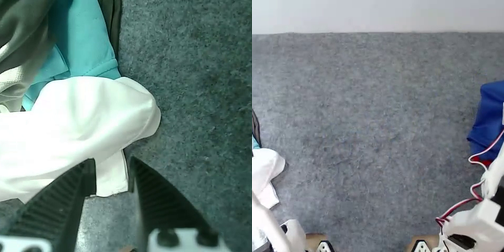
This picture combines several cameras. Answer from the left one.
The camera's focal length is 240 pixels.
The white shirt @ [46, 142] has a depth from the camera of 18 cm.
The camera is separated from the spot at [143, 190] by 11 cm.
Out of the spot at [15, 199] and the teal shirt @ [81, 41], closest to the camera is the teal shirt @ [81, 41].
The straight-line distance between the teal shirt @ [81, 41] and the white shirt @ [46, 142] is 10 cm.
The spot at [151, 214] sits 9 cm from the camera.
